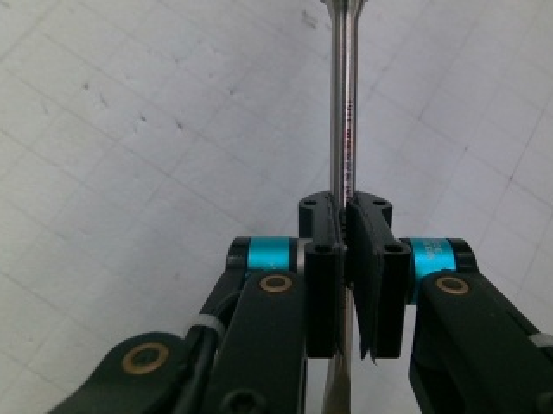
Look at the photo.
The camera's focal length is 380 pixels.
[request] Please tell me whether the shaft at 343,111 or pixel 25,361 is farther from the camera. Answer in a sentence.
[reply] Of the shaft at 343,111 and pixel 25,361, the more remote from the camera is pixel 25,361.
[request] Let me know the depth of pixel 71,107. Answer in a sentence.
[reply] In camera coordinates, pixel 71,107 has a depth of 0.150 m.
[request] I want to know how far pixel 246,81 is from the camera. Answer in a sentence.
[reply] The camera sees pixel 246,81 at a depth of 0.156 m.
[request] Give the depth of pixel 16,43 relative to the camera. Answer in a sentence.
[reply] Looking through the camera, pixel 16,43 is about 0.153 m away.
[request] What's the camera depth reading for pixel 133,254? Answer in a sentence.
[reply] Pixel 133,254 lies at roughly 0.140 m from the camera.
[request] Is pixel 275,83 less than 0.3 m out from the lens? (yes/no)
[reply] Yes
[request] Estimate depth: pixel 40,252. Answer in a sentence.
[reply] The distance from the camera to pixel 40,252 comes out to 0.139 m.
